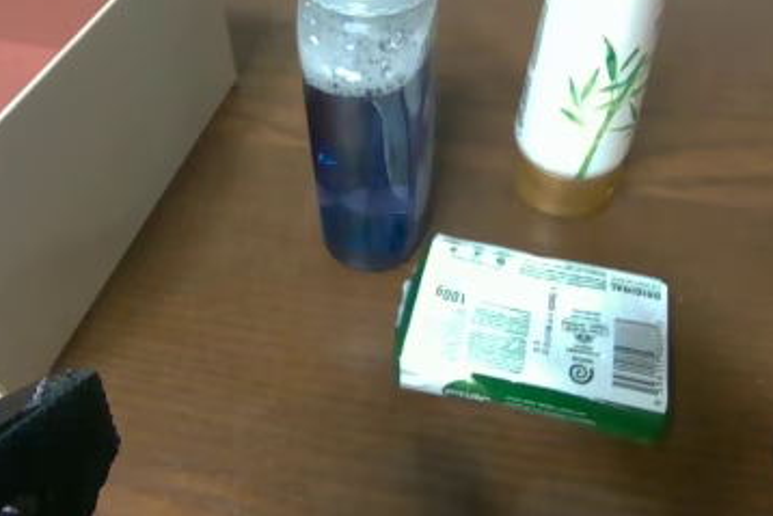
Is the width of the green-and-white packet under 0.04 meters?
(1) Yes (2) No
2

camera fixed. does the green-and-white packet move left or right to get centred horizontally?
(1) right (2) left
2

